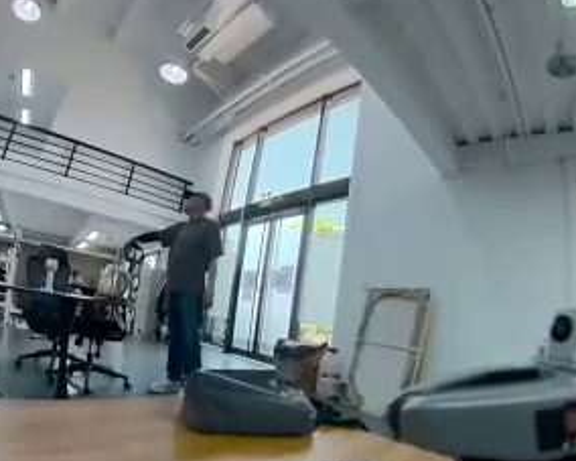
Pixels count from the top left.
Please tell me the depth of the spot at (39, 366) as seen from the camera. Report lengths in cm. Roughly is fine. Return JSON.
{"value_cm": 219}
distance the spot at (441, 281) and the bag at (246, 405)
Report lengths in cm. Roughly is fine. Return JSON.
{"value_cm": 251}
What's the z-distance of the bag at (246, 405) from the camera? Report lengths in cm. Roughly is fine. Return JSON.
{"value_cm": 59}
How far back from the lens is the spot at (441, 281)? Report lengths in cm. Roughly is fine. Return JSON.
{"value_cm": 259}
Tell me the distance from the camera to the spot at (173, 122). Report lengths in cm. Roughly is fine. Return JSON.
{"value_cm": 655}
Depth of the spot at (420, 45) from the viewer? Report lengths in cm. Roughly is fine. Return JSON.
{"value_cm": 190}
